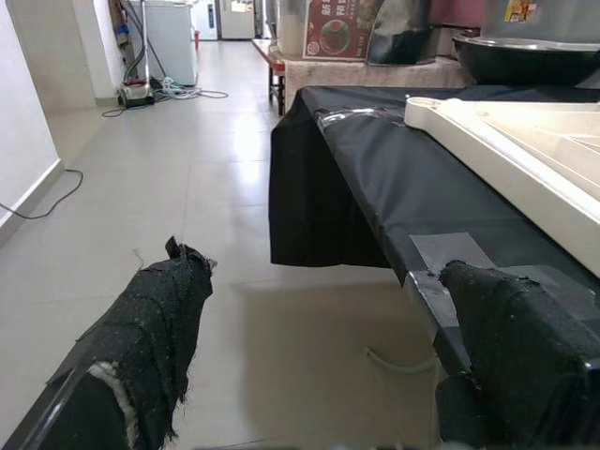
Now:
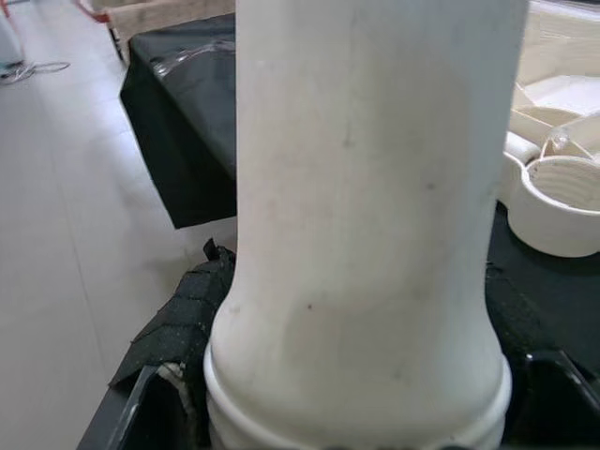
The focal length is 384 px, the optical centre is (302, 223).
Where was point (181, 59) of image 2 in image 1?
[344, 116]
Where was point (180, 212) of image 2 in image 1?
[281, 248]
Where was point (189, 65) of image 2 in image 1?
[350, 122]
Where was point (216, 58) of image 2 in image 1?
[377, 123]
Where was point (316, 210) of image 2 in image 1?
out of view
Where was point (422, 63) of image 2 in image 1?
out of view
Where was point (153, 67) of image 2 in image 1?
[318, 116]
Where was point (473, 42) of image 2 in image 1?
out of view
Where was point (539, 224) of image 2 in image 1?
out of view
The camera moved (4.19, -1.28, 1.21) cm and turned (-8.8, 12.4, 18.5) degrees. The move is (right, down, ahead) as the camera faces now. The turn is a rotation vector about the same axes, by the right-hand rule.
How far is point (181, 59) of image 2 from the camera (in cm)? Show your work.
Match in image 1: (344, 116)
Lens distortion: small
Corrected for the turn = (344, 116) rotated by (8.8, -12.4, -18.5) degrees = (213, 54)
Disparity in x = 213 − 181 = 32 px
Pixels from centre = 213 − 302 = -89 px
Depth = (focal length × move right − pixels from centre × move ahead) / disparity = (384 × 4.19 − (-89) × 1.21) / 32 = (1608.96 − (-107.69)) / 32 = 1716.65 / 32 = 53.6 cm
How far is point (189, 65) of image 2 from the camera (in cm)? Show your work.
Match in image 1: (350, 122)
Lens distortion: small
Corrected for the turn = (350, 122) rotated by (8.8, -12.4, -18.5) degrees = (222, 59)
Disparity in x = 222 − 189 = 33 px
Pixels from centre = 222 − 302 = -80 px
Depth = (focal length × move right − pixels from centre × move ahead) / disparity = (384 × 4.19 − (-80) × 1.21) / 33 = (1608.96 − (-96.8)) / 33 = 1705.76 / 33 = 51.7 cm
